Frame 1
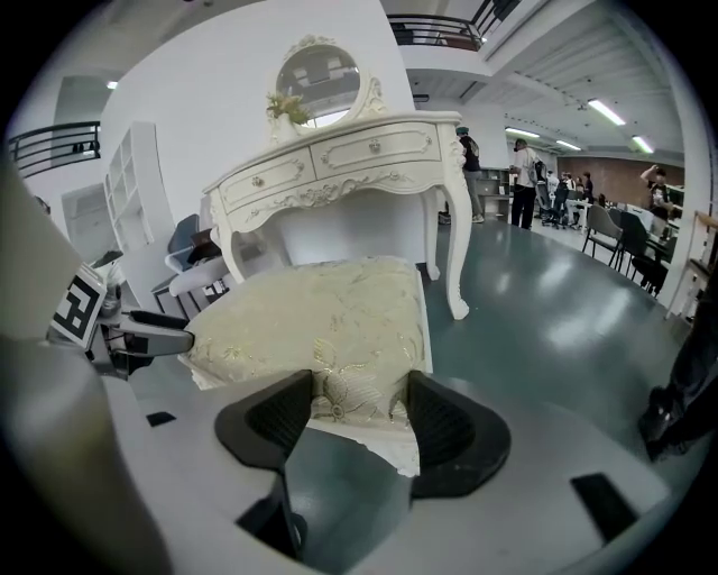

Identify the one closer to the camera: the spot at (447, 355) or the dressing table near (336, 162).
the dressing table near (336, 162)

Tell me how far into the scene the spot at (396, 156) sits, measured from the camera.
0.411 meters

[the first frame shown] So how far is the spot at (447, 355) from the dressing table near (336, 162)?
0.737 meters

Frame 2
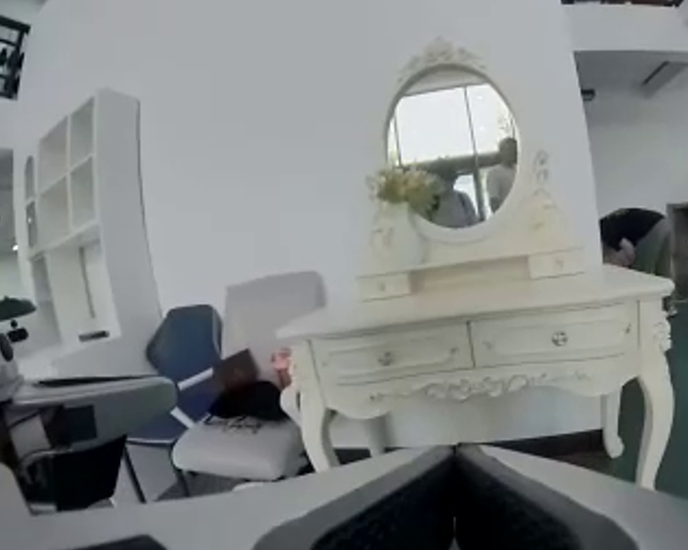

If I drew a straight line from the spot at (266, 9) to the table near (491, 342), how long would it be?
1.557 meters

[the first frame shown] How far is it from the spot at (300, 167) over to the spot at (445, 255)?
1.142 meters

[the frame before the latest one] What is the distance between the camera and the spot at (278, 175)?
0.471 meters

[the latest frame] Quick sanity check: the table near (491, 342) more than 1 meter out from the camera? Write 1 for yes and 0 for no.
0

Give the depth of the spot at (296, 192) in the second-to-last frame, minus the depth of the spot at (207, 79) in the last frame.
-0.905 meters

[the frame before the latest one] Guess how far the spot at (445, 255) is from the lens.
1.201 meters

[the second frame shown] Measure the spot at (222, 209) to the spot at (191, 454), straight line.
0.929 meters

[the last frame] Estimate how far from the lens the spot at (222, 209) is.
1.430 meters

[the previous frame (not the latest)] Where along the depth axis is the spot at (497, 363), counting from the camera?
0.448 meters

